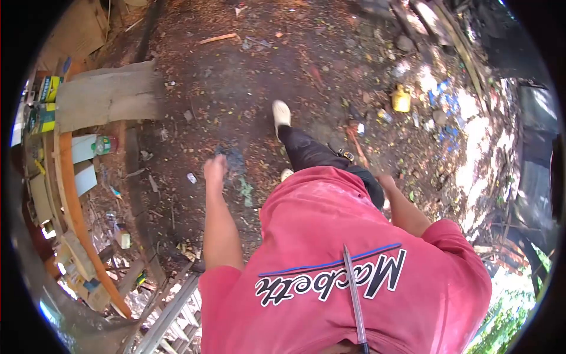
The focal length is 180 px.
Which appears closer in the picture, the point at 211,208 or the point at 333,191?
the point at 333,191

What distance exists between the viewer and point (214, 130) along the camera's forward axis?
1.227m

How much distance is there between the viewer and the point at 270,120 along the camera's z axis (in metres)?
1.248

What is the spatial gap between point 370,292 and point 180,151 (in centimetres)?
144.3

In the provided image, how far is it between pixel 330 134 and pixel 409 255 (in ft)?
3.990

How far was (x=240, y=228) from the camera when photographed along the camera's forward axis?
1.459 metres

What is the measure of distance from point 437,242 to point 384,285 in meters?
0.125

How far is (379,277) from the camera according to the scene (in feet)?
0.516

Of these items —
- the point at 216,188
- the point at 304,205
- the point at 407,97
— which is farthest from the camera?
the point at 407,97

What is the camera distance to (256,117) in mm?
1236

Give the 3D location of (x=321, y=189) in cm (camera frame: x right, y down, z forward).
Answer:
(7.4, 2.5, 39.5)

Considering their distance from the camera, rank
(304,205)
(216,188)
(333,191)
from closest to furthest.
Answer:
(304,205)
(333,191)
(216,188)

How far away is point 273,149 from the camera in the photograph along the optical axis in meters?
1.304

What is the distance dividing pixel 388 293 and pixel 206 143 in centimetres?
137.0

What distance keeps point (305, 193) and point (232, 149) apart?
1010mm

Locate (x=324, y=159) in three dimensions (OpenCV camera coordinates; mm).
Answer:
(121, -63, 581)

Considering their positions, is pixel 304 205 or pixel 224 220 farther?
pixel 224 220

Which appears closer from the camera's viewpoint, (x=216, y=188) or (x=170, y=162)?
(x=216, y=188)

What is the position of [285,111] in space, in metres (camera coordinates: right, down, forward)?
(-0.018, -0.453, 1.165)

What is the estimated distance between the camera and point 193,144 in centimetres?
122.1

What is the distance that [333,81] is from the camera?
1.210m

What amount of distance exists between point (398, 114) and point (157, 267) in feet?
9.123

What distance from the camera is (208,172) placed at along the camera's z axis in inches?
21.02
